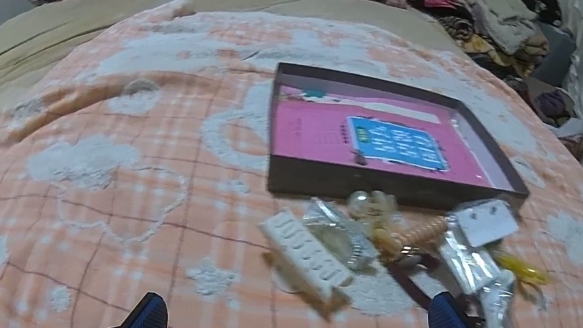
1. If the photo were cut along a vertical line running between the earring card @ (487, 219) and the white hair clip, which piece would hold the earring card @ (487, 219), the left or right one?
Right
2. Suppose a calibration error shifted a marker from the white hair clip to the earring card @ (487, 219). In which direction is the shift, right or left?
Right
